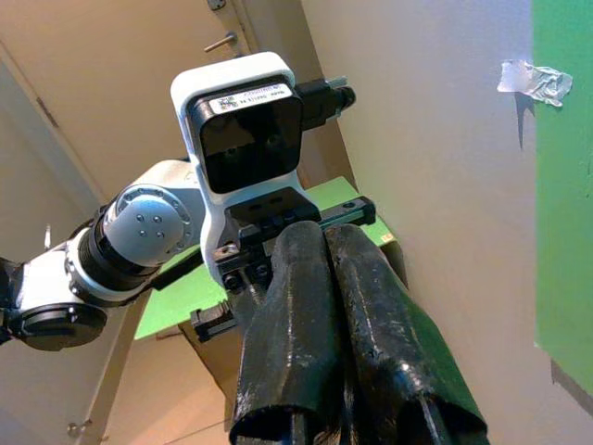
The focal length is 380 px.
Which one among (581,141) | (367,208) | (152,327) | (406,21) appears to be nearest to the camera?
(367,208)

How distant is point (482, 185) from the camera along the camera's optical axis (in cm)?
39.3

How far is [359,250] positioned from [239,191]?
0.108 m

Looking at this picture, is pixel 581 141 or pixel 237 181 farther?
pixel 581 141

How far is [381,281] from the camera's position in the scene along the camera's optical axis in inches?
2.73

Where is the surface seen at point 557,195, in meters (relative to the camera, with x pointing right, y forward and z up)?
(0.198, 0.279, 0.019)

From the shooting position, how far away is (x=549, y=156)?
0.894 feet

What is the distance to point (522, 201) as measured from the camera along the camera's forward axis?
0.332m

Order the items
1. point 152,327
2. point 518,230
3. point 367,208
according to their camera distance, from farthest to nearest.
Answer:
1. point 152,327
2. point 518,230
3. point 367,208

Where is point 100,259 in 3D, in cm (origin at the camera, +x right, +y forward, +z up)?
(-14.1, 27.0, -2.8)

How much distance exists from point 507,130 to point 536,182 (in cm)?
5.0

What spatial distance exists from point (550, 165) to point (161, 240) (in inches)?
11.42

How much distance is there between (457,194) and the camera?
459mm

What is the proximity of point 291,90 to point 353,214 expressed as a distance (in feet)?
0.222

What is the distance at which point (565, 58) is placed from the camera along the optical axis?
230 millimetres

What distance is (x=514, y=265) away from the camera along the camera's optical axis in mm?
382

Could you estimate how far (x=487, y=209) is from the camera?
15.64 inches

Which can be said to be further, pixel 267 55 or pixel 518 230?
pixel 518 230

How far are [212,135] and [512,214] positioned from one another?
12.54 inches

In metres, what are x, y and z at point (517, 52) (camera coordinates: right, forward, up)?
(0.163, 0.270, 0.123)

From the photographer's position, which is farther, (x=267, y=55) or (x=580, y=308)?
(x=580, y=308)

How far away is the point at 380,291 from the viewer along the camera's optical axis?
0.218 ft

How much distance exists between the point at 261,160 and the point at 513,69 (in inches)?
8.91
